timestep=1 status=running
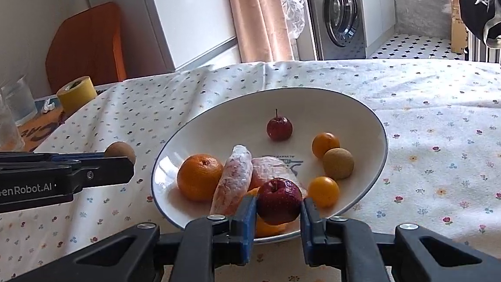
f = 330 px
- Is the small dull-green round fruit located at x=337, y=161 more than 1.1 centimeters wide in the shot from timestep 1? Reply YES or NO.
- YES
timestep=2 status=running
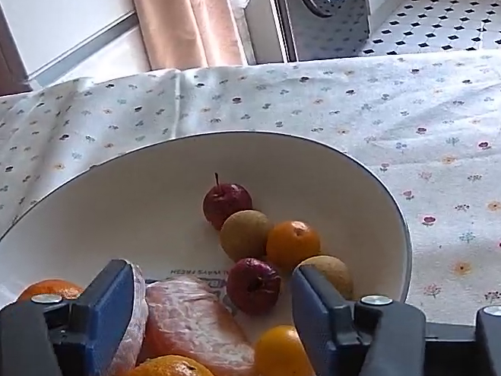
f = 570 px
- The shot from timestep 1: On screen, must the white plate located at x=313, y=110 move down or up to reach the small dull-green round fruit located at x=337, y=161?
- down
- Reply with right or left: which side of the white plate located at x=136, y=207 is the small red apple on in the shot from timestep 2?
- right
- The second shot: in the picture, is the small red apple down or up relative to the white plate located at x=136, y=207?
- down
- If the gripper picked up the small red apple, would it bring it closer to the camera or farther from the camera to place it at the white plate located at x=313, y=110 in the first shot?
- farther
